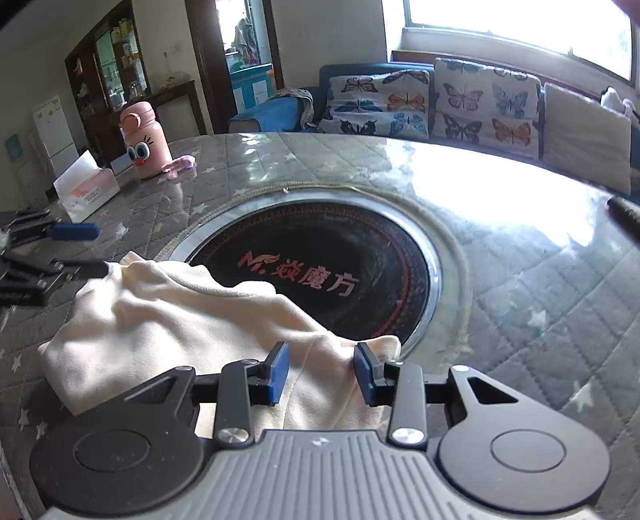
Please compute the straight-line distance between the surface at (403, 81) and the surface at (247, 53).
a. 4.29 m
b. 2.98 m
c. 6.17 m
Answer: b. 2.98 m
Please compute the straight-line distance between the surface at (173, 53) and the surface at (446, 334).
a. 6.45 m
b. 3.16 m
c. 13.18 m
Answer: b. 3.16 m
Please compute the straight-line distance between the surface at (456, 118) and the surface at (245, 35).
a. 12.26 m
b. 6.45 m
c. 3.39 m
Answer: c. 3.39 m
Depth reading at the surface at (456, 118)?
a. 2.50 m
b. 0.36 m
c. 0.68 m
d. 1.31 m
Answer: d. 1.31 m
